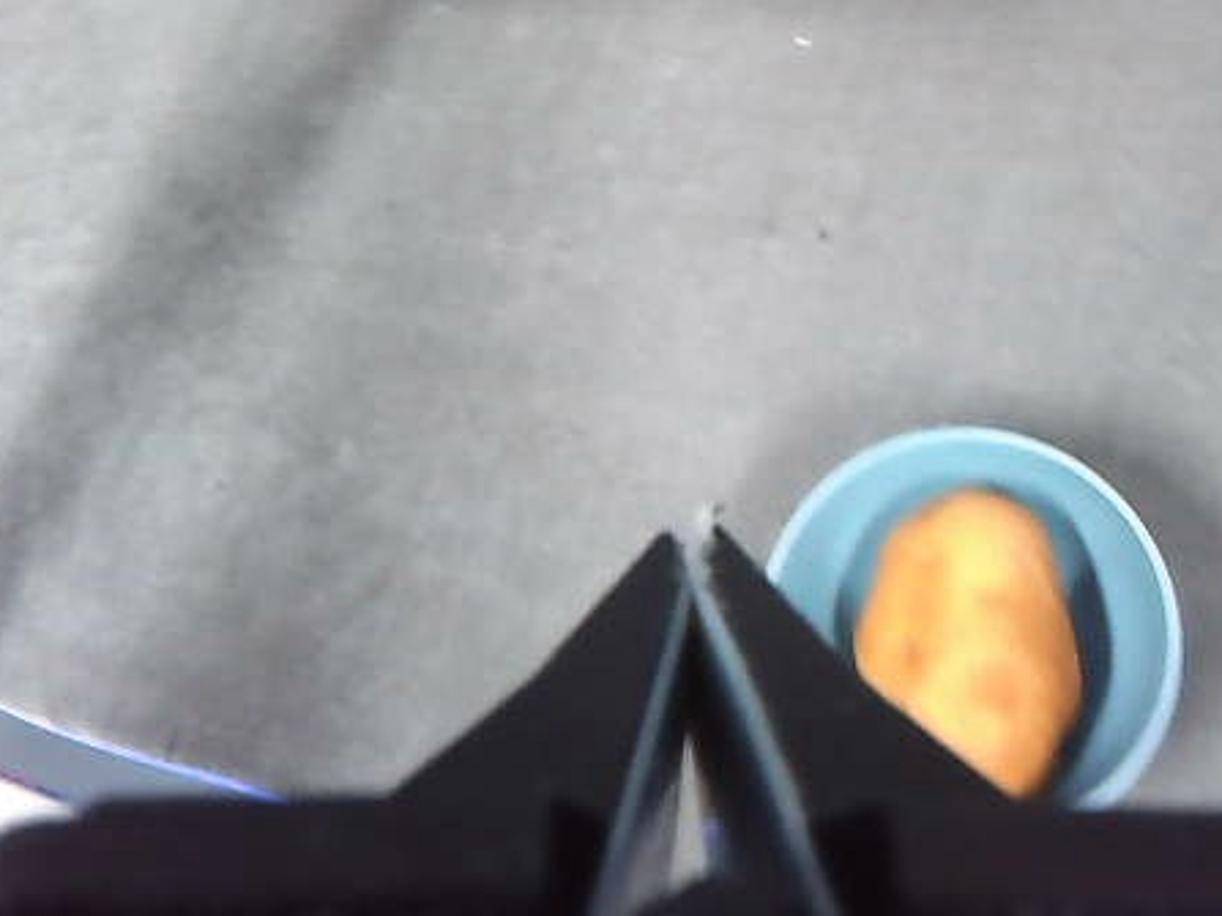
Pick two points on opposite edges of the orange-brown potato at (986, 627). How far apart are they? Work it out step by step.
Physical size: about 7.1 cm
Edge pixels: (882, 549), (1083, 700)
Apparent size = sqrt((1083 - 882)^2 + (700 - 549)^2) = 251 px
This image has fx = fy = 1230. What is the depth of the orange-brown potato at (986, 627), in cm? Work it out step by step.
Depth = focal length * physical size / apparent size = 1230 * 7.1 / 251 = 34.8 cm
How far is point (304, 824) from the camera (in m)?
0.06
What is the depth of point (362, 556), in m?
0.51
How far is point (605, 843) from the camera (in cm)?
7.3
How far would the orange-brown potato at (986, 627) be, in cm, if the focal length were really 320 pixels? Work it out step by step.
Depth = focal length * physical size / apparent size = 320 * 7.1 / 251 = 9.1 cm
